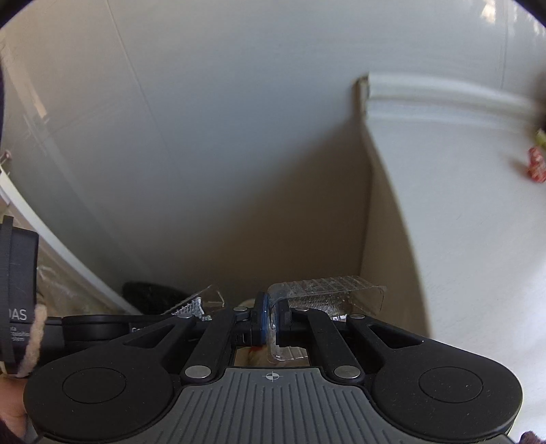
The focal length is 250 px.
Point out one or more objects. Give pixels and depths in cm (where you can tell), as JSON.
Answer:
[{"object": "red wrapper", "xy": [535, 163]}, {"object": "white counter", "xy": [460, 222], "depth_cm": 18.3}]

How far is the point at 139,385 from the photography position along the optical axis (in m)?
0.049

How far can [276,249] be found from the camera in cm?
58.9

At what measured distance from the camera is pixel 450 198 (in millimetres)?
201

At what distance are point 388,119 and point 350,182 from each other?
0.461 feet

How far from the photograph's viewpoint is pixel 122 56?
26.5 centimetres

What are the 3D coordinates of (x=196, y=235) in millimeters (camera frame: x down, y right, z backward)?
(3, -188, -587)

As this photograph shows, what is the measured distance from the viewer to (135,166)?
439 millimetres

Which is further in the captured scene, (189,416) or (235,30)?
(235,30)

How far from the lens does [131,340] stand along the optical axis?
7.1 centimetres

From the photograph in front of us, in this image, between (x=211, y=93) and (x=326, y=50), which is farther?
(x=211, y=93)

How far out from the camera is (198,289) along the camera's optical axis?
0.802m

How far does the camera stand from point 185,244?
0.619 m

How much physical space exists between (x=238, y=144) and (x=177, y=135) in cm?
10.7

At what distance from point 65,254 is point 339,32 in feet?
2.660

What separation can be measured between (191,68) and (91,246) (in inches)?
27.18

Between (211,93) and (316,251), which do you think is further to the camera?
(316,251)

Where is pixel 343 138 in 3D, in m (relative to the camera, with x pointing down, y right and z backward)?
(-0.148, 0.104, -0.366)
